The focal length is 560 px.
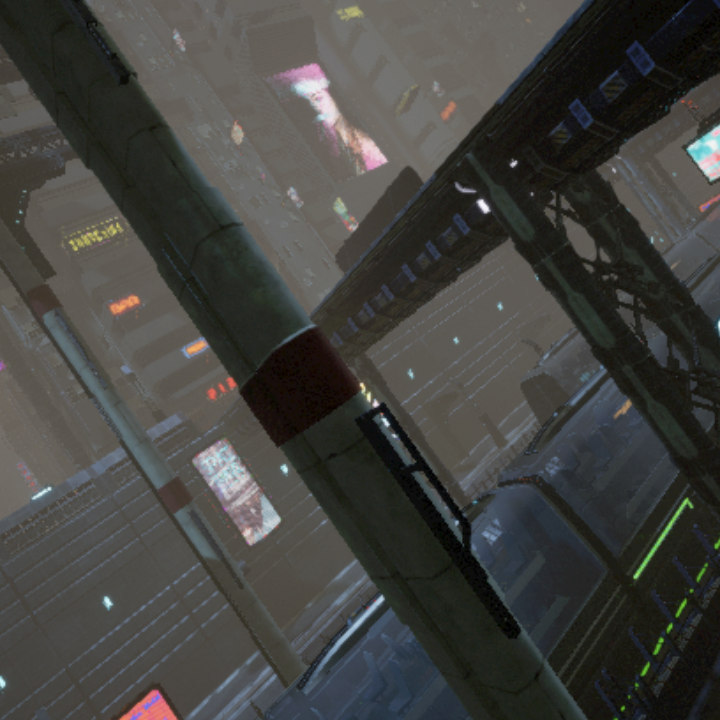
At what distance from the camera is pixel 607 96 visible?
10.3 meters

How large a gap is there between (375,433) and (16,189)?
22.8 m

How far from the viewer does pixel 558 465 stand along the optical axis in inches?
1069

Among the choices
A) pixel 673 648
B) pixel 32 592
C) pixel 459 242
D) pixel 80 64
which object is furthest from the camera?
pixel 32 592

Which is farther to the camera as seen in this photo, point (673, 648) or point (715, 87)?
point (715, 87)

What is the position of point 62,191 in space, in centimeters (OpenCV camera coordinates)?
(-2467, -1400, 4596)

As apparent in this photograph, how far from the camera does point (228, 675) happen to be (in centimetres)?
3148

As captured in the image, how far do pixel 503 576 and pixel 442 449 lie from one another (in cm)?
2746

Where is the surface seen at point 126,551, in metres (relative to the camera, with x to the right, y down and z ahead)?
(-12.87, 10.47, 30.87)

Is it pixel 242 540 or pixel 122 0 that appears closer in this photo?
pixel 242 540

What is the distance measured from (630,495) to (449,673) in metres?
9.57

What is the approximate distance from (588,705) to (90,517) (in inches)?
1057

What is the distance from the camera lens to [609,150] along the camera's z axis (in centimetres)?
1186

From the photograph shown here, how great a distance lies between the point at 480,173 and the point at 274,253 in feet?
151

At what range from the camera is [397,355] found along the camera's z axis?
42.5 metres

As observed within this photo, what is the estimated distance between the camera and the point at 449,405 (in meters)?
39.9

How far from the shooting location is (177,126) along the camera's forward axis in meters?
57.5

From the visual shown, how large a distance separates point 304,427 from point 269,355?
3.79 ft

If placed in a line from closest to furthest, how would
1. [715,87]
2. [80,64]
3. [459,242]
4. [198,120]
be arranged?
[80,64]
[459,242]
[715,87]
[198,120]

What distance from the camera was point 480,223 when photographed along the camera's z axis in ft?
45.9

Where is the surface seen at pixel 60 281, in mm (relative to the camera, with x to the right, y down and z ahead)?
(-24951, -6581, 46329)

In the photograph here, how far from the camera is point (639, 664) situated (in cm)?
1348

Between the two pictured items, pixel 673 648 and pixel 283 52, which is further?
pixel 283 52
